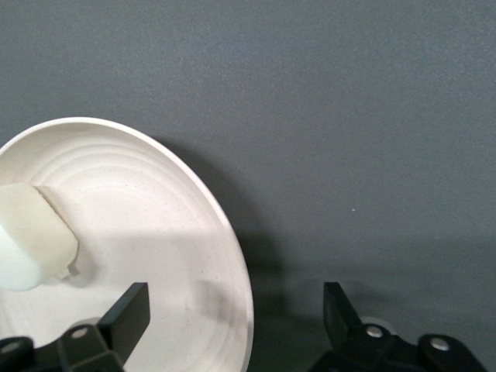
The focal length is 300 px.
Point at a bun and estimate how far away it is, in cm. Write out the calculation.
Position in the image: (31, 236)
Edges: (39, 192), (39, 284)
Size in the image = 284 − 192 = 92 px
Physical size ≈ 5.4 cm
Distance from the camera = focal length × physical size / size in the image = 300 × 5.4 / 92 = 17.6 cm
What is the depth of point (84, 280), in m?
0.19
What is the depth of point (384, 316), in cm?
15.6
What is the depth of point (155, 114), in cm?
17.7
